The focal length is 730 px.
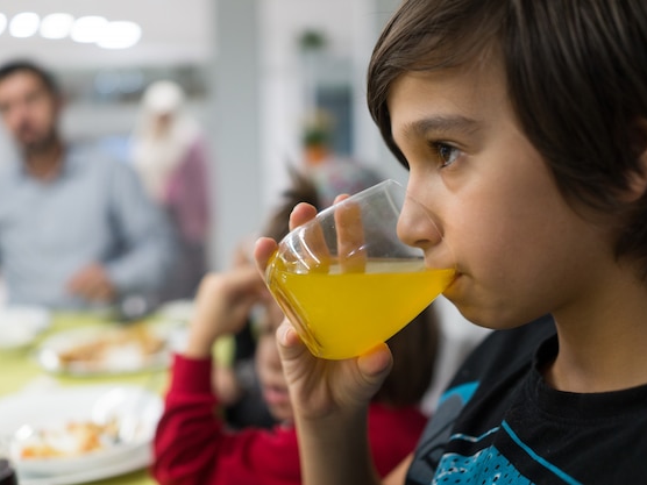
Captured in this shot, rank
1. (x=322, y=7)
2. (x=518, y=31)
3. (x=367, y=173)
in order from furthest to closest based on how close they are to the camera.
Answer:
1. (x=322, y=7)
2. (x=367, y=173)
3. (x=518, y=31)

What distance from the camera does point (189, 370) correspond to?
1352mm

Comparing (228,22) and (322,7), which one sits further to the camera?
(322,7)

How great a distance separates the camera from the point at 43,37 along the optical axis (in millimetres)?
3103

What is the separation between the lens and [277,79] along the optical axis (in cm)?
624

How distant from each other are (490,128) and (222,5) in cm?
248

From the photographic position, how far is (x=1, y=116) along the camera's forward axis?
10.1ft

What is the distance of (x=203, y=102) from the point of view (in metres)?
3.32

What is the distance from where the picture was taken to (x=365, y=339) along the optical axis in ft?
2.52

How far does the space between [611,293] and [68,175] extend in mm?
2697

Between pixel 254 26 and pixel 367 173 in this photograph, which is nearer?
pixel 367 173

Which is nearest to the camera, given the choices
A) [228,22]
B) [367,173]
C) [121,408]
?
[121,408]

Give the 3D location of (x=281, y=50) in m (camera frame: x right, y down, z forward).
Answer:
(-0.35, -1.57, 5.98)

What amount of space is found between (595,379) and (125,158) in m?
2.80

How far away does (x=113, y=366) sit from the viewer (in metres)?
1.78

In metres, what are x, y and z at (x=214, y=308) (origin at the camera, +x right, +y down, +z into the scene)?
(-0.22, 0.13, 1.45)

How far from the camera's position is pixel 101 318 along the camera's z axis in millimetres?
2368

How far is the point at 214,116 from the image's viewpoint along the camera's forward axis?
302 cm

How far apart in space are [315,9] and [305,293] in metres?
4.76

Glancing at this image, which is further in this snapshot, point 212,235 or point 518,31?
point 212,235

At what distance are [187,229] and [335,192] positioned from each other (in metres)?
1.67

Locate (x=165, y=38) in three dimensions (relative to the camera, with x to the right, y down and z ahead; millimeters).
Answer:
(-696, -899, 3237)

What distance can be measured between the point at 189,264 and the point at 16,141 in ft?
2.90
